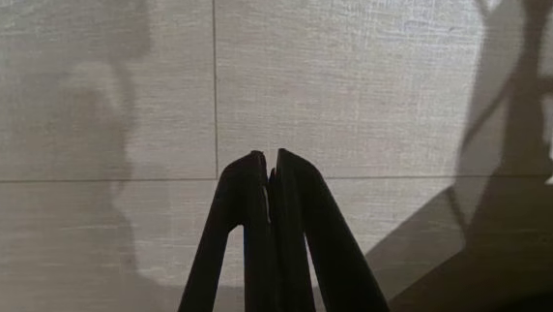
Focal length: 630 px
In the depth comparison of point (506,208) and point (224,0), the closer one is point (224,0).
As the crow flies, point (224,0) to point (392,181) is 7.2 inches.
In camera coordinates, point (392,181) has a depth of 19.3 inches.
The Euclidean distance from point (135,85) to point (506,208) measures 11.7 inches.
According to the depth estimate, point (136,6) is 17.0 inches from the camera.
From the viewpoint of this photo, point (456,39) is 18.0 inches away.
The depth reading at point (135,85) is 17.8 inches.
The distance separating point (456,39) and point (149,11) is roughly 8.4 inches.
